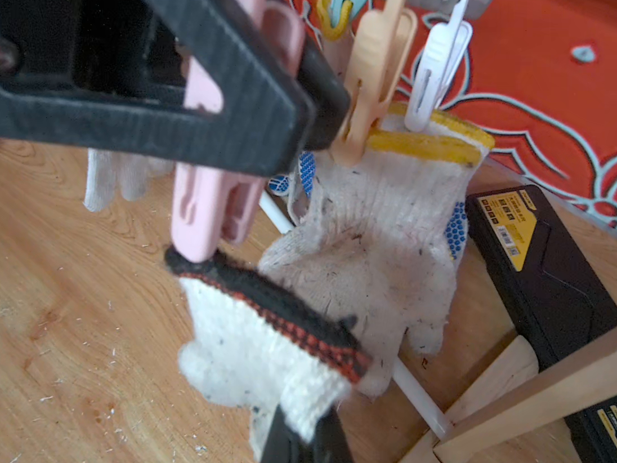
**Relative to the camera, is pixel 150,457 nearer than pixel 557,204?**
yes

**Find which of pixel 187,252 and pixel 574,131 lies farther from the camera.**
pixel 574,131

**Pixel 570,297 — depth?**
351 millimetres

